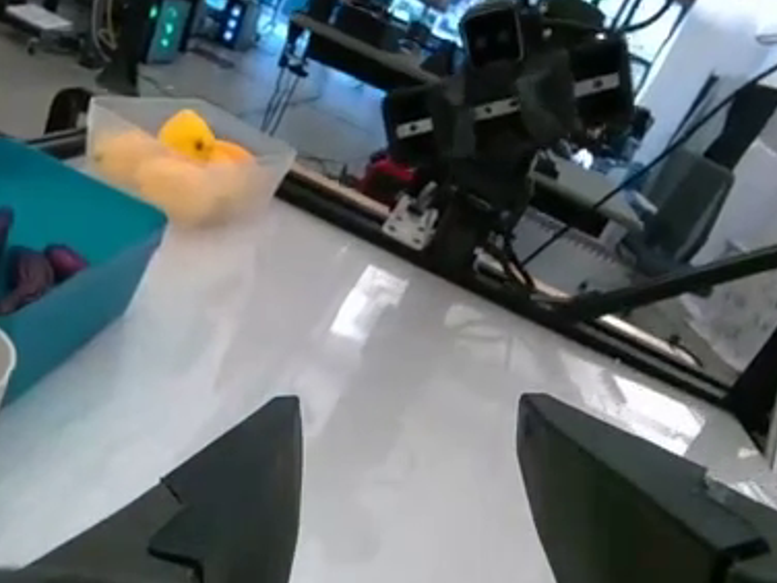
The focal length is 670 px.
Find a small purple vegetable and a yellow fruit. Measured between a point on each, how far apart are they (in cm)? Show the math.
Small purple vegetable: pixel (29, 263), depth ~ 39.9 cm
Yellow fruit: pixel (184, 133), depth ~ 58.6 cm
Offset in the image plane ~ 13.8 cm
Depth offset = 58.6 - 39.9 = 18.7 cm
Straight-line distance = sqrt(offset in the image plane**2 + depth offset**2) = sqrt(13.8**2 + 18.7**2) = 23.2 cm
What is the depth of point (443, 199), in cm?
73.5
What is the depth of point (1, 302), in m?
0.367
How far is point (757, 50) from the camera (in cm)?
355.7
